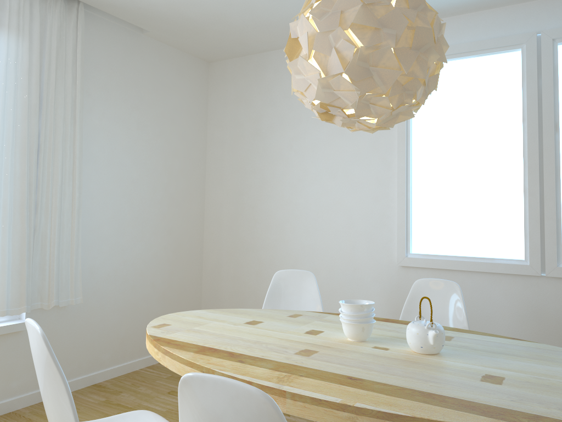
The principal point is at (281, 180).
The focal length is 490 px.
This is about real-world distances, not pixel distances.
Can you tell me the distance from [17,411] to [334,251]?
7.84 ft

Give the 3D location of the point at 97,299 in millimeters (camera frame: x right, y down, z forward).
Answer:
(-1347, 875, 3563)

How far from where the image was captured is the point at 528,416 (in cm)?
129

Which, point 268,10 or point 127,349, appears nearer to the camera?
point 268,10

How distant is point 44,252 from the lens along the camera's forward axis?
313cm

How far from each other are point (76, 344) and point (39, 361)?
2.15 m

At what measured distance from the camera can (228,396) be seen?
3.31ft

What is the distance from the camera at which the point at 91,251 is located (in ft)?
11.6

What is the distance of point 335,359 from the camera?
1763mm

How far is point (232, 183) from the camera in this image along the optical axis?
14.6 ft

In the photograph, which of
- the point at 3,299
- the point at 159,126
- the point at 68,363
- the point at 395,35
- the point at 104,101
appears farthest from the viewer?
the point at 159,126

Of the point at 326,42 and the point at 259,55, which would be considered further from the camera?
the point at 259,55

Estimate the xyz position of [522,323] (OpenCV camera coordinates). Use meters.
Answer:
(1.56, 0.92, 3.13)

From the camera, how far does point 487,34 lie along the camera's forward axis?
3374mm

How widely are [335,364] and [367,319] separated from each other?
0.34 metres

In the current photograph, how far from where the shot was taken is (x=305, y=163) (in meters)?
4.05

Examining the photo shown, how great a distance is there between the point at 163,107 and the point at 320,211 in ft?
5.27

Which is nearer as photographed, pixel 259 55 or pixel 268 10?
pixel 268 10

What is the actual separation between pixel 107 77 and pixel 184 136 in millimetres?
919

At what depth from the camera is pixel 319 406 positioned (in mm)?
1384

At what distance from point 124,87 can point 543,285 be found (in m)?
3.29

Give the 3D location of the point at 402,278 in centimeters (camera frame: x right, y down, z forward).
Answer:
(89, 72, 356)

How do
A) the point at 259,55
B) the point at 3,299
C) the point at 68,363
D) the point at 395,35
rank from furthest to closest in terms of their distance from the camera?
the point at 259,55
the point at 68,363
the point at 3,299
the point at 395,35
